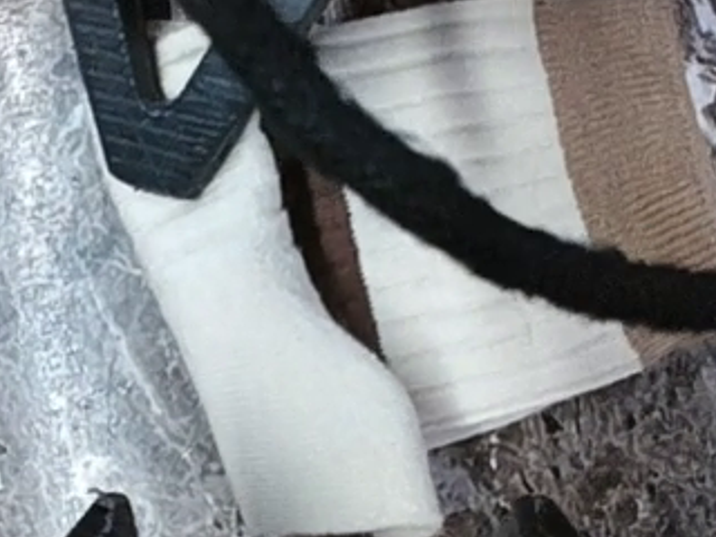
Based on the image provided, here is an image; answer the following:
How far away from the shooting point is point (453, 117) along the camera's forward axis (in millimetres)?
145

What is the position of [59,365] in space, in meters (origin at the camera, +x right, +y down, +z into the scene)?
(-0.059, 0.019, 0.143)

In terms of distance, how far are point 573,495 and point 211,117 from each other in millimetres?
102

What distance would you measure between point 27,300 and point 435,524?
9.1 centimetres

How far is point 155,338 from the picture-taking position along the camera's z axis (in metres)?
0.145

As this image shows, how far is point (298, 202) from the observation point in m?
0.142

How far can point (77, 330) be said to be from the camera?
0.144 meters

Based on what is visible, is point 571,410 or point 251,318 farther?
point 571,410

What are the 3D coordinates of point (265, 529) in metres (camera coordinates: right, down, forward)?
(-0.015, 0.042, 0.118)

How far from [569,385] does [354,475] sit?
49 millimetres

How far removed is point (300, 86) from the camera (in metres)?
0.067

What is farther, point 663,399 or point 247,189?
point 663,399

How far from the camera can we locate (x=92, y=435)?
14.3 cm

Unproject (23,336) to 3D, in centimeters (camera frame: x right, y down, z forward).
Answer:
(-6.7, 1.4, 14.3)

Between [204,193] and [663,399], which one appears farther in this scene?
[663,399]

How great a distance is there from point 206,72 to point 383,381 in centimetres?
5.4

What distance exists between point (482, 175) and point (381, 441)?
58 millimetres

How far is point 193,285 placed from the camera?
122 millimetres

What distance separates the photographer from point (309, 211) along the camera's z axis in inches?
5.58

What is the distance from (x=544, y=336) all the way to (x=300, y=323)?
0.047 metres

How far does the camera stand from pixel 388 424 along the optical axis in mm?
113
